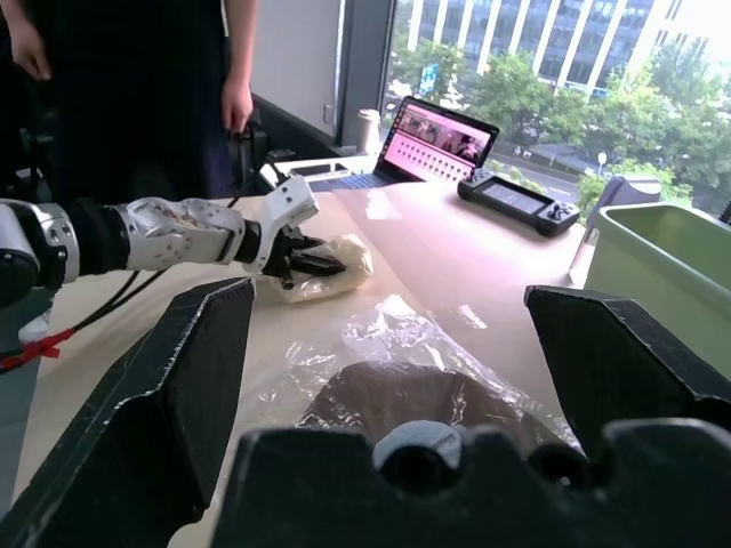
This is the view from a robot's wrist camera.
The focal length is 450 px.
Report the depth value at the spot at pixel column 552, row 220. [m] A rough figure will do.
0.64 metres.
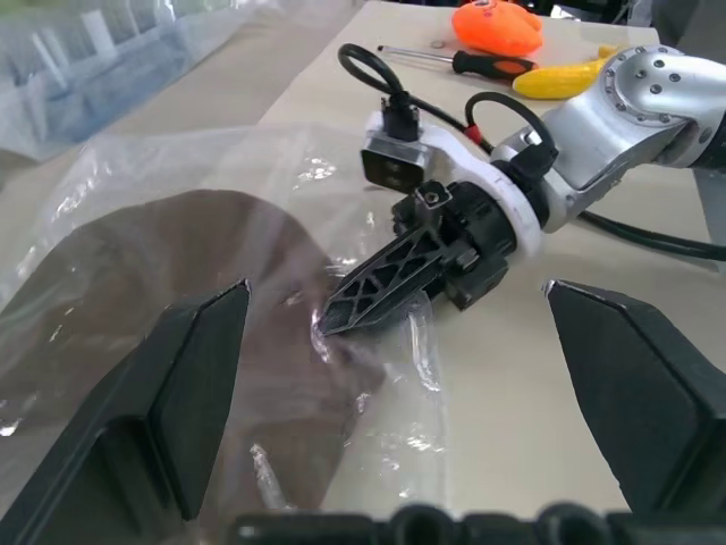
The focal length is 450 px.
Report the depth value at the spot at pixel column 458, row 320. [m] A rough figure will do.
0.24 metres.
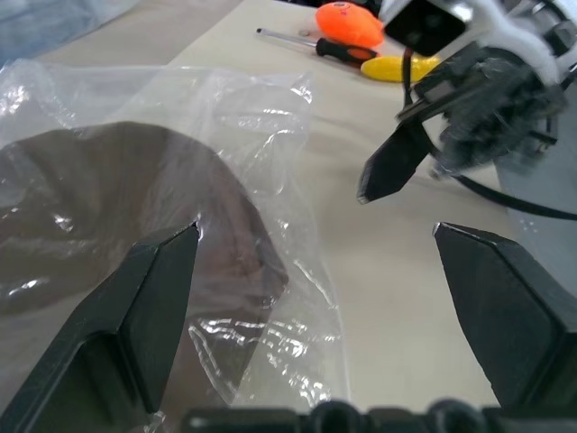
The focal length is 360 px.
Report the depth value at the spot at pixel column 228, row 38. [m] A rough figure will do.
0.45 metres.
